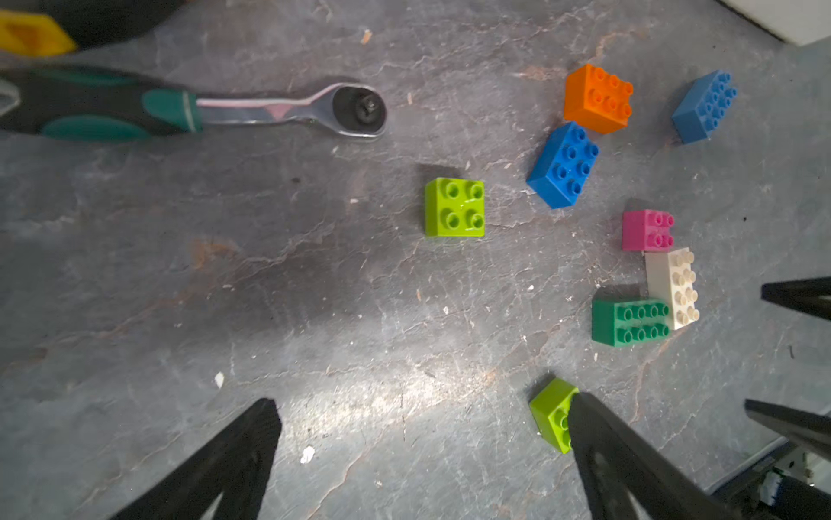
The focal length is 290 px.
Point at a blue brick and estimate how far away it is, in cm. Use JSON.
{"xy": [561, 172], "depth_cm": 20.2}
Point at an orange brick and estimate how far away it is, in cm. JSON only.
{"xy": [598, 109], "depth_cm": 21.7}
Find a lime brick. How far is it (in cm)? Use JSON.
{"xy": [454, 197], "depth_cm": 16.4}
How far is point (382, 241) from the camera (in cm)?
17.3
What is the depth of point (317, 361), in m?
0.159
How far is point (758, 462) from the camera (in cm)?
34.1
